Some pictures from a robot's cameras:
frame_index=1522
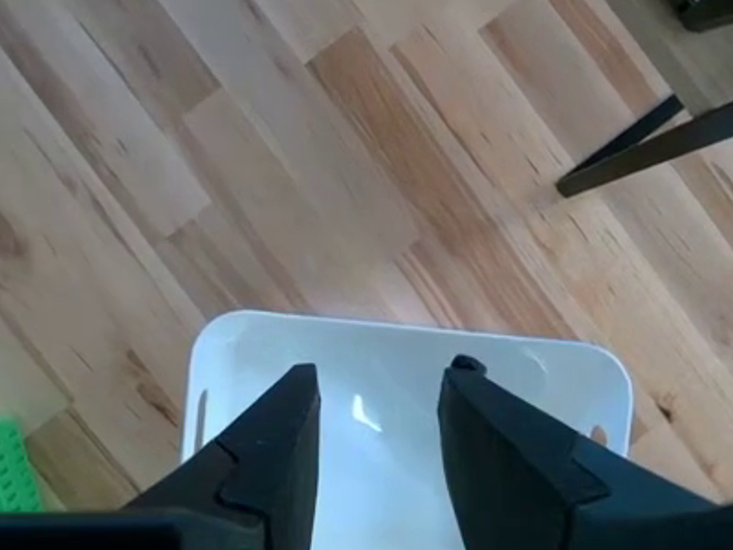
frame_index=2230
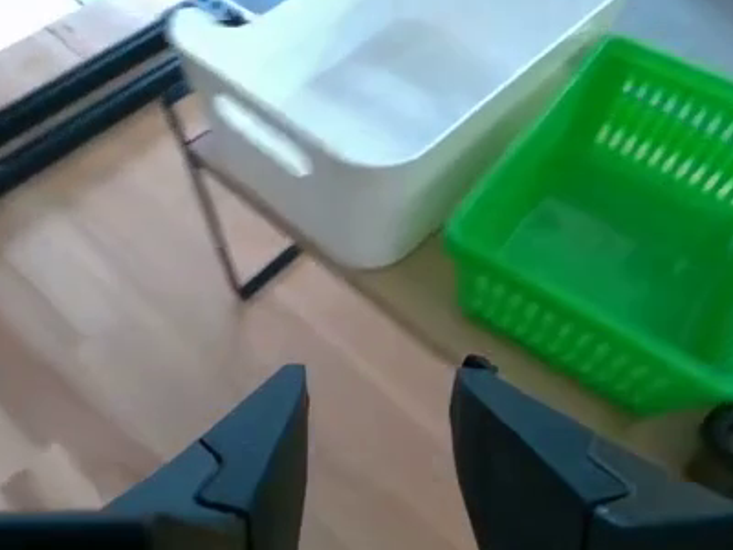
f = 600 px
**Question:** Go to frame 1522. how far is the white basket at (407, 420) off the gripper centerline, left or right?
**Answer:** 3.5 cm to the right.

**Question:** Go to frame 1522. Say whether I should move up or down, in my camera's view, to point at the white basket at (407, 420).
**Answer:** Down.

